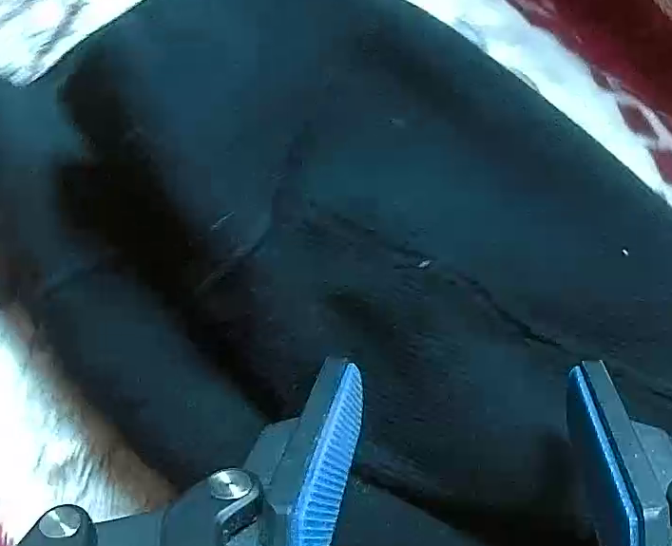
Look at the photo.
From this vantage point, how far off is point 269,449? Close to 3.7 in.
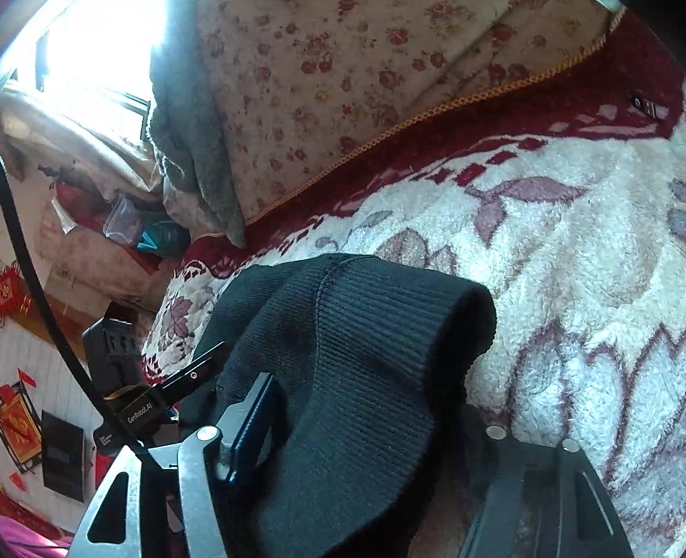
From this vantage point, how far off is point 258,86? Close to 14.6 in.
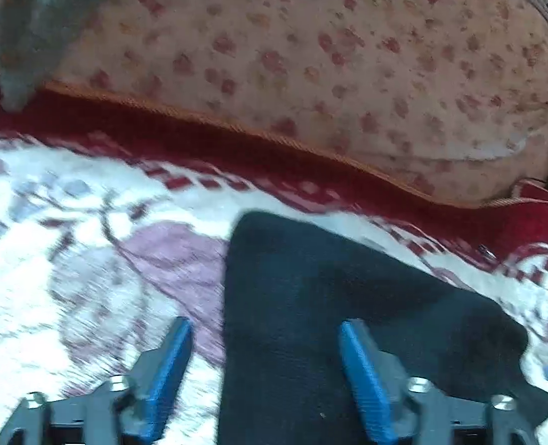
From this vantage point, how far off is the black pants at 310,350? Close to 4.7 in.
